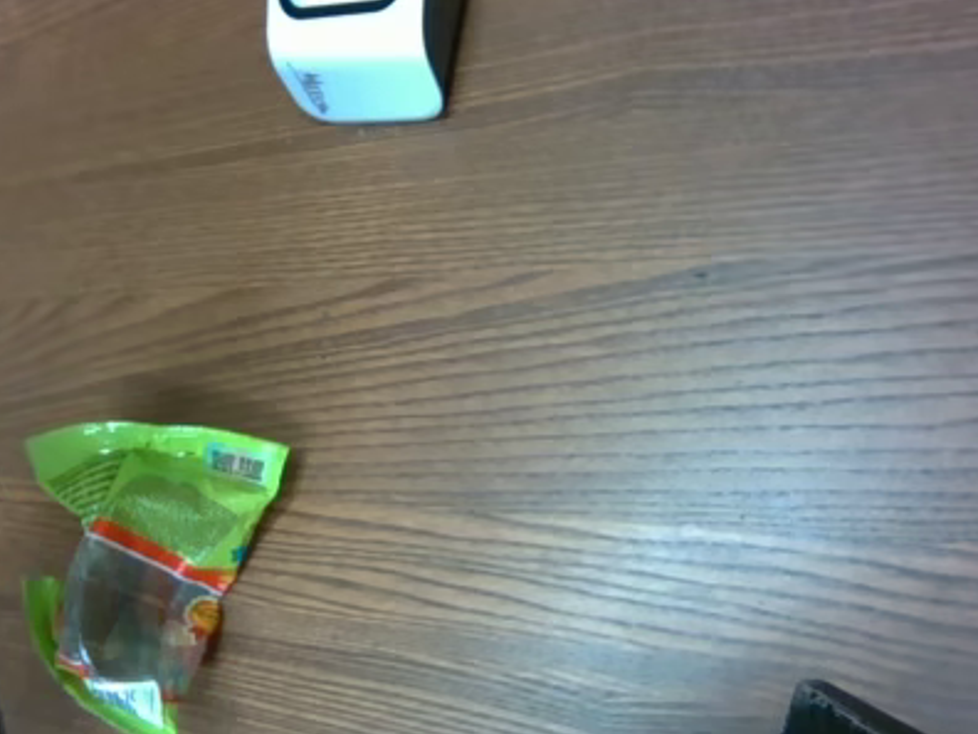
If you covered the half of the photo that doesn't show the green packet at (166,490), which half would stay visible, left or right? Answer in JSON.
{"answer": "left"}
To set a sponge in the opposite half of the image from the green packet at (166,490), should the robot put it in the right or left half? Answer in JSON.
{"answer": "right"}
